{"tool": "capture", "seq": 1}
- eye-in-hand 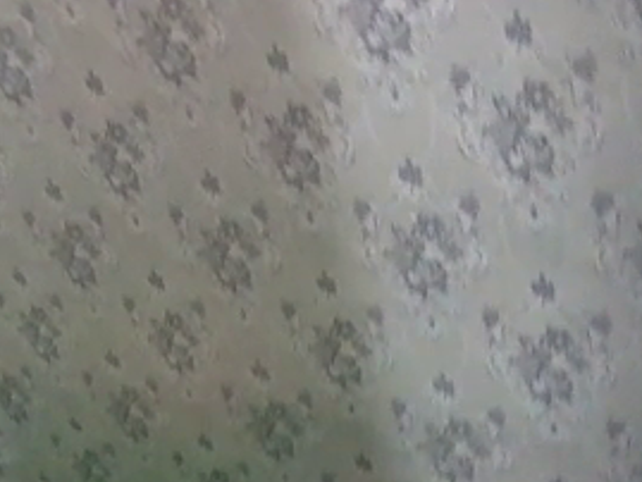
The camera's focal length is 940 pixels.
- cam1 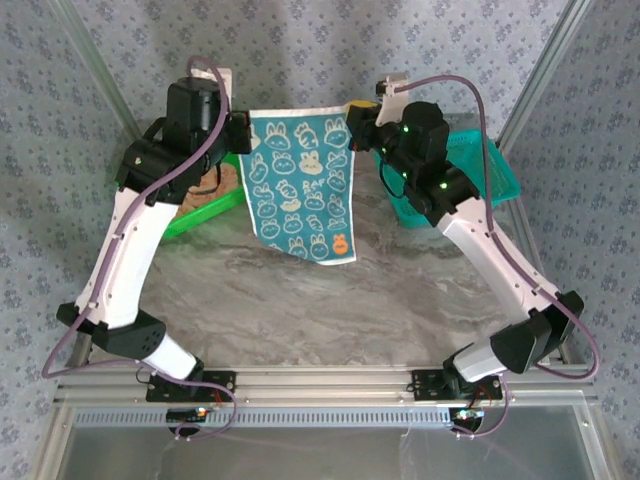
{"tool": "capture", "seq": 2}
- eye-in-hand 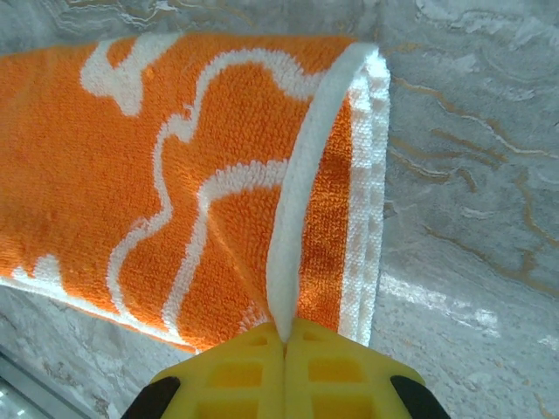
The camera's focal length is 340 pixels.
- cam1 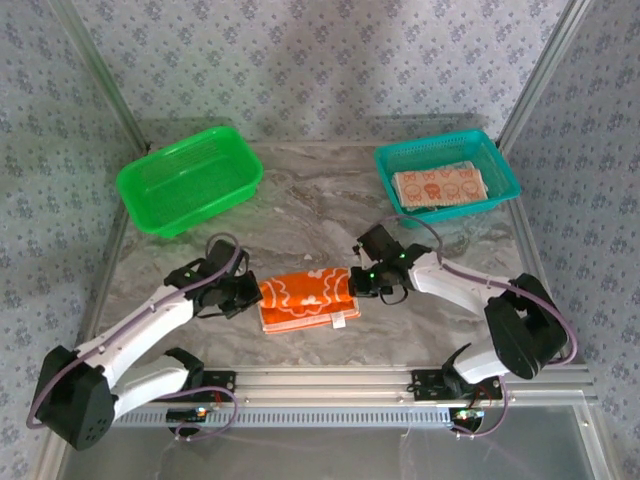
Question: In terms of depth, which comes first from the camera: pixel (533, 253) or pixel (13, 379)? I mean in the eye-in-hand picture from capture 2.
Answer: pixel (533, 253)

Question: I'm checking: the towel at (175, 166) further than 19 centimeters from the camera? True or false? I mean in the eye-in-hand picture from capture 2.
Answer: false

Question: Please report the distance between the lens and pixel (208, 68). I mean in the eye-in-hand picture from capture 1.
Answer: 50 centimeters

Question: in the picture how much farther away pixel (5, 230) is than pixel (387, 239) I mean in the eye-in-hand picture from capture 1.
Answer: 11 centimeters

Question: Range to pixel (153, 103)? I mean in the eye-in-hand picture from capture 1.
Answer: 52 centimeters

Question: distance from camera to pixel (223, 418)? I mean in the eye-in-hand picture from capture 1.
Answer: 62 centimeters

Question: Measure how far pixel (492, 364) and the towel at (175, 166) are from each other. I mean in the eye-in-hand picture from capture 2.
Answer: 13 centimeters

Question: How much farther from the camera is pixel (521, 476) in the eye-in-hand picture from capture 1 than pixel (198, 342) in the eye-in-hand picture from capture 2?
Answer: 45 centimeters

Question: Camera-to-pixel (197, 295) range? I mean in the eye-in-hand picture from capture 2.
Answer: 10 centimeters

